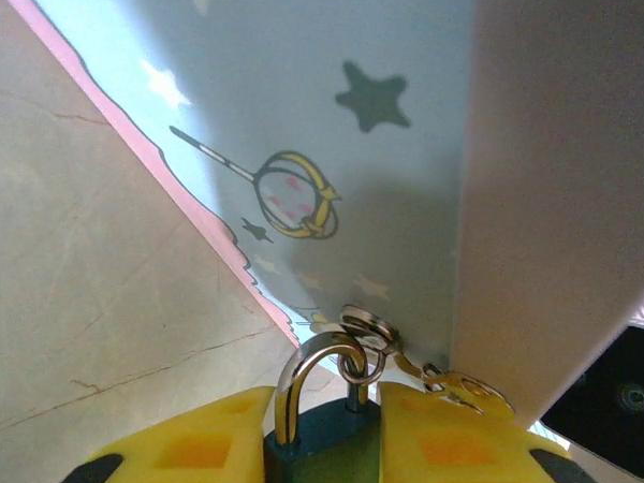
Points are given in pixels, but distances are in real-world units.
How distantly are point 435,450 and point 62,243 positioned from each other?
70 mm

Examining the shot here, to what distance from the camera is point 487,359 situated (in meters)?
0.066

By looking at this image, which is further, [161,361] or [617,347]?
[617,347]

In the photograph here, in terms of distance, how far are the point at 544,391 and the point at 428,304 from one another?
0.022m

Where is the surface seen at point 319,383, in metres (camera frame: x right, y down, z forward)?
(-0.001, 0.063, 0.184)

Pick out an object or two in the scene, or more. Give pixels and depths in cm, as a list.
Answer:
- tin (304,96): 4.7 cm
- blue padlock (323,463): 7.5 cm
- little key (462,393): 7.9 cm

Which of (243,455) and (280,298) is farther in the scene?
(280,298)

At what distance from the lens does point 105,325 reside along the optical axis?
8.0 centimetres

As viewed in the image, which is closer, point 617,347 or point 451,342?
point 451,342

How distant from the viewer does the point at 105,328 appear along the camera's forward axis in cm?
8.0

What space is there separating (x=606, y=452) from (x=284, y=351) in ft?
0.343

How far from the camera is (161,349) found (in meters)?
0.095

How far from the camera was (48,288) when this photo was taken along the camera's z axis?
0.068 m

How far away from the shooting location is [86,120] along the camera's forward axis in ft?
0.213

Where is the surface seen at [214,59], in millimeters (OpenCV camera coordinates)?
(-13, -22, 50)

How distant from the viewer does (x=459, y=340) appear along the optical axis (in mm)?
66

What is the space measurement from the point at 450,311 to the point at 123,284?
0.060m

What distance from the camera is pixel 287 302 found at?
107mm
